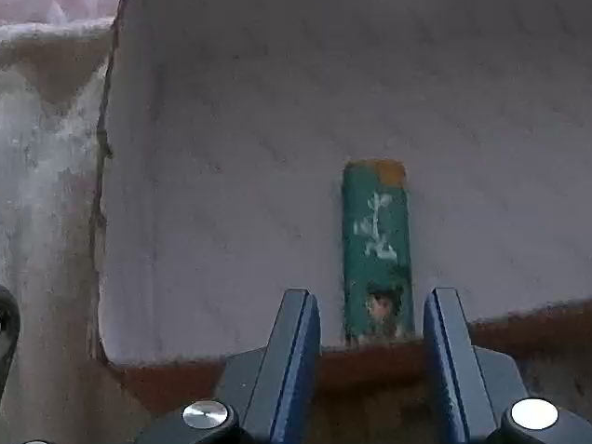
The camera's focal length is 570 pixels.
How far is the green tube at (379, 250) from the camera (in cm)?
19.6
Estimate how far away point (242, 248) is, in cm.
19.9
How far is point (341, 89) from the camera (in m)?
0.25
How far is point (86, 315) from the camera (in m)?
0.18
